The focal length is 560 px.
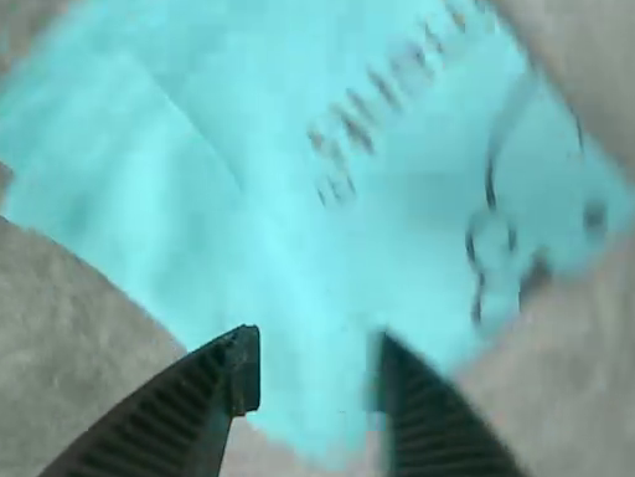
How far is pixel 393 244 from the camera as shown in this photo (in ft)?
0.675

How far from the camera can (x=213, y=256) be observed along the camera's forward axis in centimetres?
20.5

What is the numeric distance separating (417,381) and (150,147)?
0.420 feet

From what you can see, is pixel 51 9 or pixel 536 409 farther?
pixel 536 409

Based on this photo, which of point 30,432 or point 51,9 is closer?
point 51,9

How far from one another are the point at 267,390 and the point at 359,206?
83mm

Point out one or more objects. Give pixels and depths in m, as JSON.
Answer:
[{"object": "teal shirt", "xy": [299, 178], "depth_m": 0.198}]

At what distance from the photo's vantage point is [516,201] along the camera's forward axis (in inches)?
7.98

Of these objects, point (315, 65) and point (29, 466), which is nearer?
point (315, 65)

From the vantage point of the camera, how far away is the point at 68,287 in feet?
0.680

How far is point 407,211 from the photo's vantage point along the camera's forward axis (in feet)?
0.664

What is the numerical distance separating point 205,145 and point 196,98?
0.016 m

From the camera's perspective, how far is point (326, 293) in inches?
8.29

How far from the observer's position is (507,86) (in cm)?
19.1

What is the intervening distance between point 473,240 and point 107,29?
0.145m

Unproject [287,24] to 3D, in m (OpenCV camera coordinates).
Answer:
(-0.010, -0.069, 0.183)

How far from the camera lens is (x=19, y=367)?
21.7 cm

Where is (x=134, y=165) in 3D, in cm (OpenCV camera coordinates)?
(-6.4, -2.5, 19.5)
